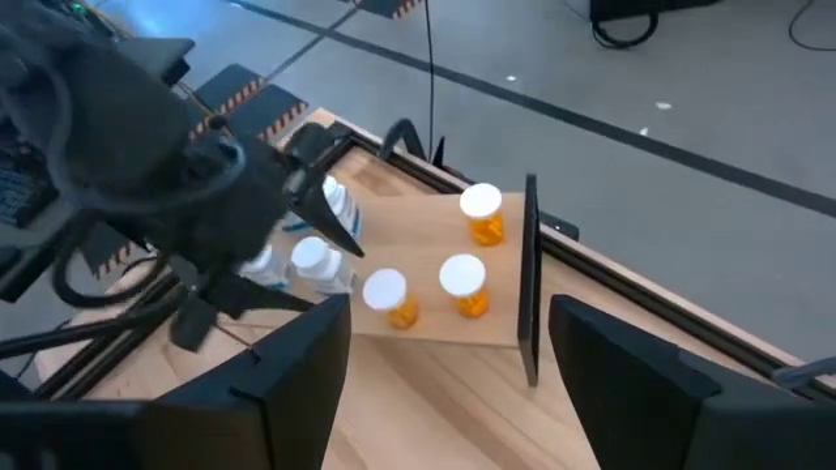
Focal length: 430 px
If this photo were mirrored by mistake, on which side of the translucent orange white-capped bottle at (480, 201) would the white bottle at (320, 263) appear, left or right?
right
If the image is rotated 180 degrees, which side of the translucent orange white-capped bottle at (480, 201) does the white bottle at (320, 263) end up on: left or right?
right
